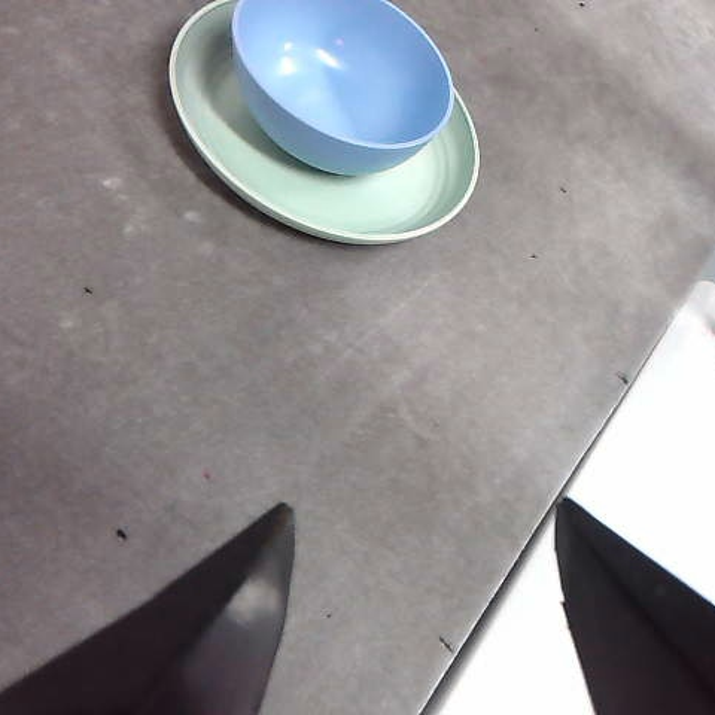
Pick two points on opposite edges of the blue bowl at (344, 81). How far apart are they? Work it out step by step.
Actual span ≈ 13.6 cm
Edge pixels: (240, 87), (452, 87)
Apparent span = 452 - 240 = 212 px
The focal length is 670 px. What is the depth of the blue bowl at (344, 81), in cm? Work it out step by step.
Depth = focal length · actual span / apparent span = 670 · 13.6 / 212 = 43.0 cm
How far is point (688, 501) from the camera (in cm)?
43.7
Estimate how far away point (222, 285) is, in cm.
36.8
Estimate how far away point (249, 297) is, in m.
0.371
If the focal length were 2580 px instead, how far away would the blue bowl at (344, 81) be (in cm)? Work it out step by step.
Depth = focal length · actual span / apparent span = 2580 · 13.6 / 212 = 165.5 cm
